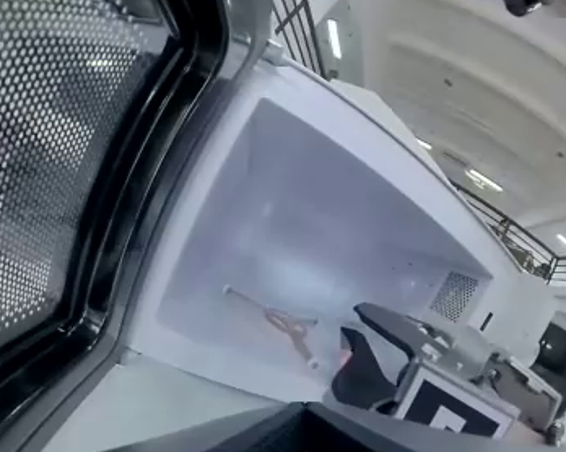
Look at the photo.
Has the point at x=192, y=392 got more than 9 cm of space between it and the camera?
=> Yes.
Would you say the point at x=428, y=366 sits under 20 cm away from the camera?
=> Yes.
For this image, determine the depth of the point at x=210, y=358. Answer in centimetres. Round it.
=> Approx. 17 cm.
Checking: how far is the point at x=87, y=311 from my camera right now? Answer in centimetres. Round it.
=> Approx. 11 cm.
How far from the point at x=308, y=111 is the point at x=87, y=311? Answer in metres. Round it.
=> Approx. 0.18 m.
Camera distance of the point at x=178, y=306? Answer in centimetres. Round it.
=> Approx. 19 cm.
